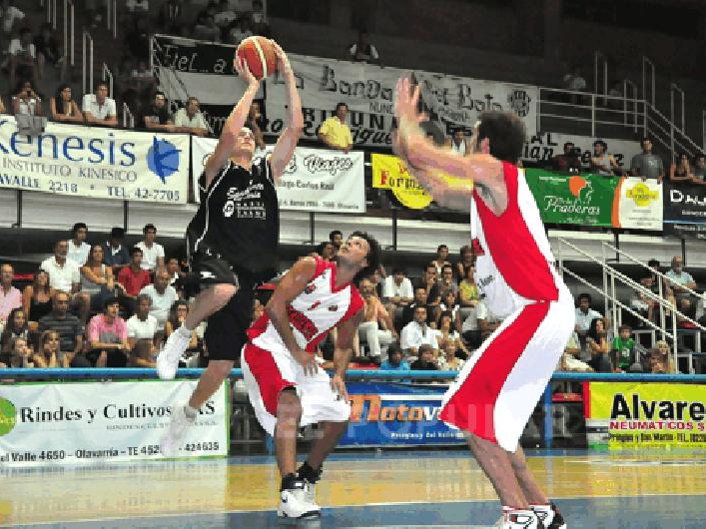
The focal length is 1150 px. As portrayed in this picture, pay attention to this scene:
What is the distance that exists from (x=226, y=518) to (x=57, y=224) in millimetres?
11445

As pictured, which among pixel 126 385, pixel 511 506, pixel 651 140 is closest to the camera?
pixel 511 506

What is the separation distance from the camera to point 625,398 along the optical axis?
1585 cm

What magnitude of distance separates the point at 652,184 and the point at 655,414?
7.30 metres

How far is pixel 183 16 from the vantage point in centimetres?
2294

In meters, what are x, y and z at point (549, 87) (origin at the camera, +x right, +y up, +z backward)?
(4.73, 4.26, -27.56)

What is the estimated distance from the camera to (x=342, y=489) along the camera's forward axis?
31.1ft

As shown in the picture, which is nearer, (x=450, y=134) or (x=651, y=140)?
(x=450, y=134)

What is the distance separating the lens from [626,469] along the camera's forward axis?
11.7 metres

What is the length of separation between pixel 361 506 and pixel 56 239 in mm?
11636

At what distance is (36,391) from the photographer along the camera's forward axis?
12.6 meters

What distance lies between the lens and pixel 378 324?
17.2 metres

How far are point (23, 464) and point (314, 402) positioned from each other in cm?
567

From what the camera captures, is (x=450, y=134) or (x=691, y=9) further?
(x=691, y=9)

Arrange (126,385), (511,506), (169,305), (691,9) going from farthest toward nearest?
(691,9)
(169,305)
(126,385)
(511,506)

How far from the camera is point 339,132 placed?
20.2 m

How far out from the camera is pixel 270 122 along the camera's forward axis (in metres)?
20.6

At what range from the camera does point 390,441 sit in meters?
14.7

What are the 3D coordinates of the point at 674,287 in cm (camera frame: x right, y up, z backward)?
(595, -43, -2122)

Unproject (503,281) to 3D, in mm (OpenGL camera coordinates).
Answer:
(759, -88, -5770)

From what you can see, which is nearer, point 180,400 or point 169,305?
point 180,400

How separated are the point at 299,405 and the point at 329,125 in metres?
12.8

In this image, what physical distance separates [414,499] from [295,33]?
18.2 meters
